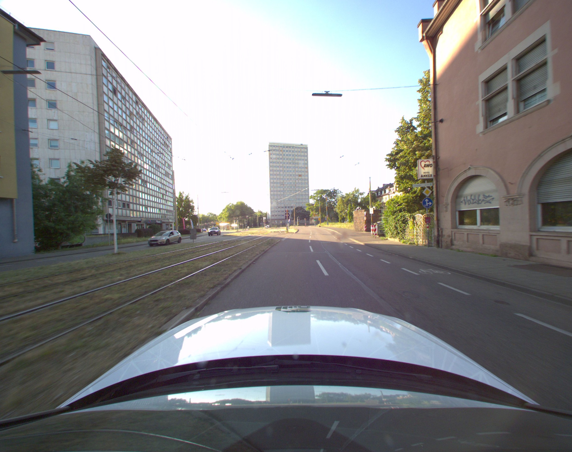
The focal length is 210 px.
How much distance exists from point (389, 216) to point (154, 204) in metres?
57.4

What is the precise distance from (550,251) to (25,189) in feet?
91.7

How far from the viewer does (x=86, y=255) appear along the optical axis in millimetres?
16574

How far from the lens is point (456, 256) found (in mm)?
9145

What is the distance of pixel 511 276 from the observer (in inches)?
224

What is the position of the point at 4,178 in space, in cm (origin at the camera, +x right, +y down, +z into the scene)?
(-1772, -285, 1330)

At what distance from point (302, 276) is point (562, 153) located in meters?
8.88

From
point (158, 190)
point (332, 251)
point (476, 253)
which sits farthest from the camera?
point (158, 190)

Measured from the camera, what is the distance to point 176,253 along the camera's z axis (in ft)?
41.6

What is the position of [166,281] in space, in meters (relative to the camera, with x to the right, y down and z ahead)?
(-3.23, 1.48, 5.60)

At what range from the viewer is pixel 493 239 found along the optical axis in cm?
891

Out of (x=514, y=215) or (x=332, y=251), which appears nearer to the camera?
(x=514, y=215)

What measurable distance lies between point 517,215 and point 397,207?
11246 millimetres

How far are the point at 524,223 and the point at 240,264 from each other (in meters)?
10.4

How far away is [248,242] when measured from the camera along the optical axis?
19596 mm

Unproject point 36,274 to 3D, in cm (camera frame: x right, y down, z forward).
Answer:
(-907, 175, 766)

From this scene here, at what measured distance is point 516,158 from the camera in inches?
306

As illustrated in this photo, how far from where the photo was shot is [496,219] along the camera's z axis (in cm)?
909

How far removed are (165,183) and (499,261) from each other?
74580mm

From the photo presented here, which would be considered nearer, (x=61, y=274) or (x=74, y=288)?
(x=74, y=288)

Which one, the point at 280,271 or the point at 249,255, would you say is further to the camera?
the point at 249,255

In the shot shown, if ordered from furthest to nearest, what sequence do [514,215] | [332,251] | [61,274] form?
[332,251]
[514,215]
[61,274]

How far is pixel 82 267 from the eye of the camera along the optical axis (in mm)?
8510
